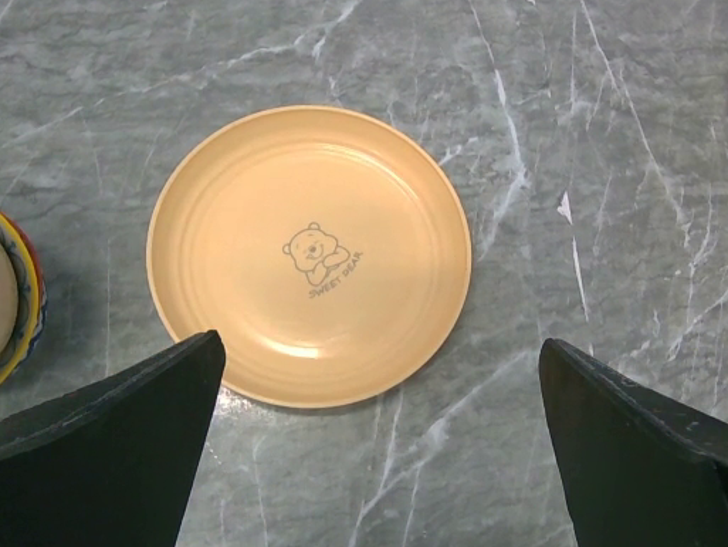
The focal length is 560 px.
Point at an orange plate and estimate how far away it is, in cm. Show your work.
Pixel: (310, 230)
Edges: (195, 149), (425, 360)
Apparent size = √((425 - 195)² + (360 - 149)²) = 312 px
True size ≈ 19.9 cm
Distance = focal length × true size / apparent size = 560 × 19.9 / 312 = 35.7 cm
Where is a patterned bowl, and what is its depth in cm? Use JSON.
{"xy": [29, 279], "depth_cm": 26.6}
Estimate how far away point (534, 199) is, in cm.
40.9
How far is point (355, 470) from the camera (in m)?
0.34
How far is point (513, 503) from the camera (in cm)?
34.4
